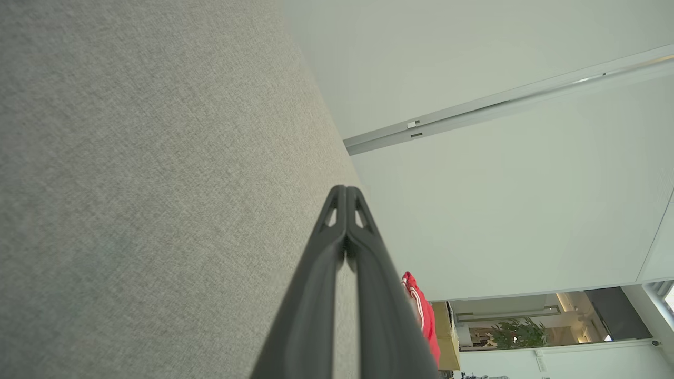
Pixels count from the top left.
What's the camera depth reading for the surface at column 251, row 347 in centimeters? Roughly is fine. 18
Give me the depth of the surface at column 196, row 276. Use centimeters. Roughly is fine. 15
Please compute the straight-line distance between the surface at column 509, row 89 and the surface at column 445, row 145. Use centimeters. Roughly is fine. 21
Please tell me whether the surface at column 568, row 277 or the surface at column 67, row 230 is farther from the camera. surface at column 568, row 277
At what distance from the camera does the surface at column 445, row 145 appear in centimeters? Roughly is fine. 76
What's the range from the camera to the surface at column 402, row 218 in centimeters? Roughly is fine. 97
